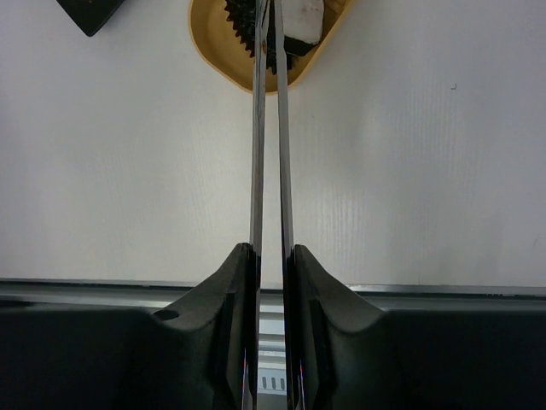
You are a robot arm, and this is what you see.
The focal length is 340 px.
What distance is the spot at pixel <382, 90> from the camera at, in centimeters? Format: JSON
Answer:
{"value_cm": 28.3}
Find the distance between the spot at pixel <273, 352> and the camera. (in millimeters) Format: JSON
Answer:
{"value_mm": 389}
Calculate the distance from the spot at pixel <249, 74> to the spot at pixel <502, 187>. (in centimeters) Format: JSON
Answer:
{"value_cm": 24.4}
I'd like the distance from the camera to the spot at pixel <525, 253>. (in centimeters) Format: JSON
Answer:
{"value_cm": 30.8}
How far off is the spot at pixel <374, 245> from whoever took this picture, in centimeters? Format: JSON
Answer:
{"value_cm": 32.9}
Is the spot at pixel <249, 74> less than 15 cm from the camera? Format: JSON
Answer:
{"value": false}
